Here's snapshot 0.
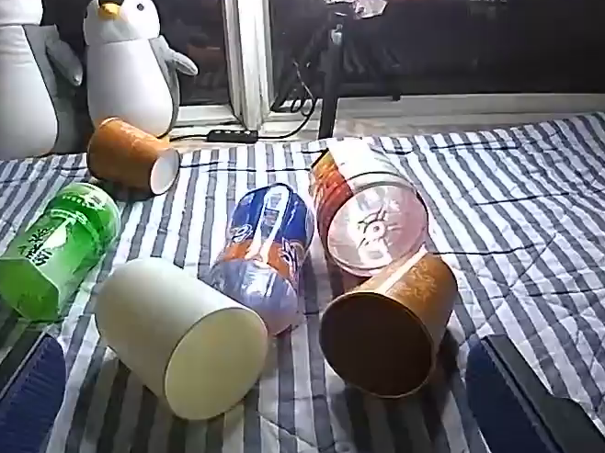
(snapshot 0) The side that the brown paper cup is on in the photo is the left.
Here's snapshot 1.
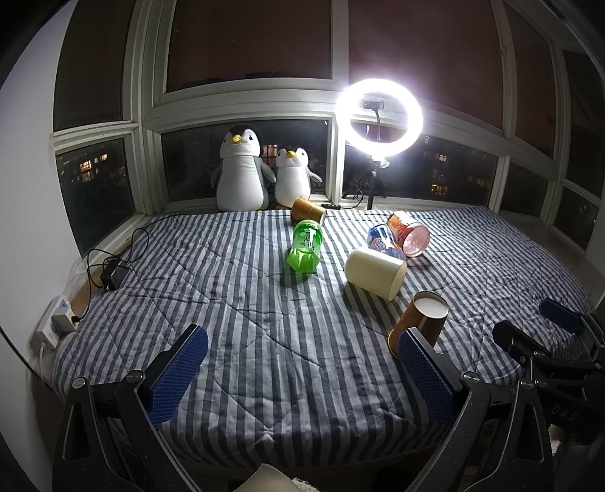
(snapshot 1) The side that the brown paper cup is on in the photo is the right.
